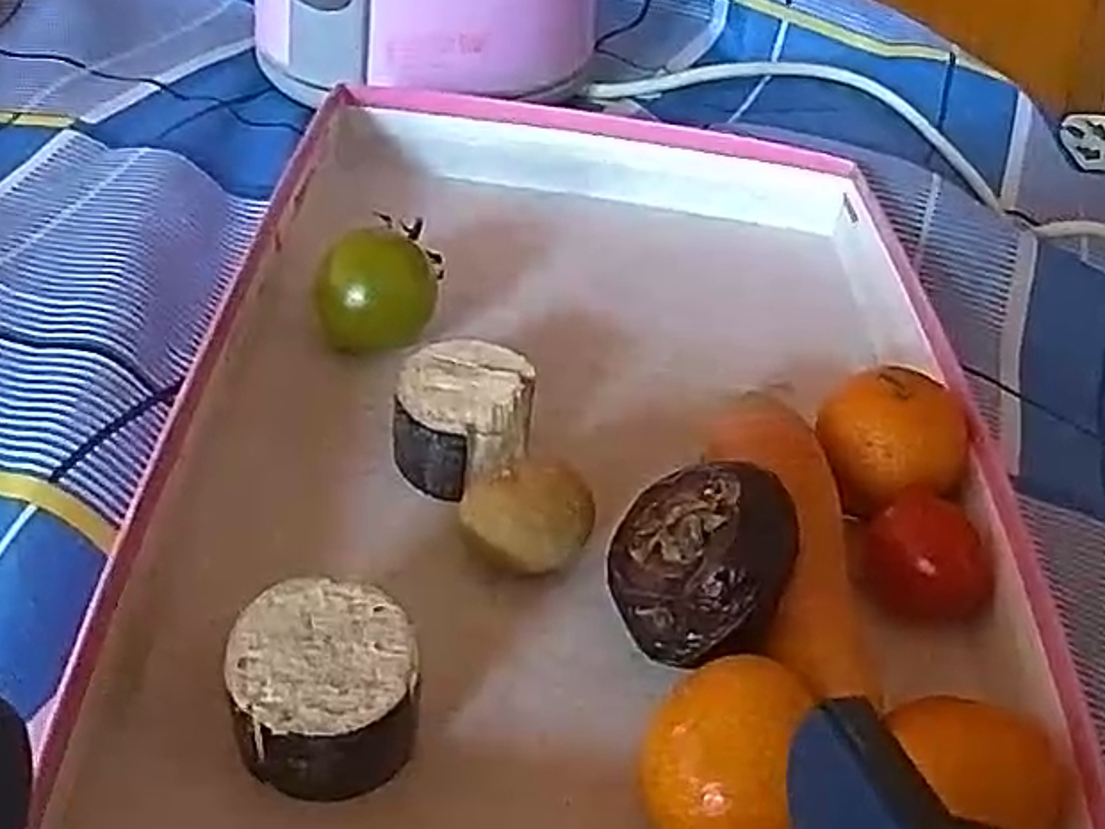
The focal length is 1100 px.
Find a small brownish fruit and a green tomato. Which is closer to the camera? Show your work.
Small brownish fruit: pixel (528, 516), depth ≈ 22.4 cm
Green tomato: pixel (373, 289), depth ≈ 27.5 cm
Compare the depths: 22.4 < 27.5
Closer: small brownish fruit
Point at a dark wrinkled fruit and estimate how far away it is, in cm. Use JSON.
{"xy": [703, 564], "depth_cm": 20.1}
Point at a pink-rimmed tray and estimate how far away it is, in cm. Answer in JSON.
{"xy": [132, 569], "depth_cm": 20.0}
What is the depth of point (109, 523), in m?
0.229
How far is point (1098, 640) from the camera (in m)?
0.236
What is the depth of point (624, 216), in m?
0.358
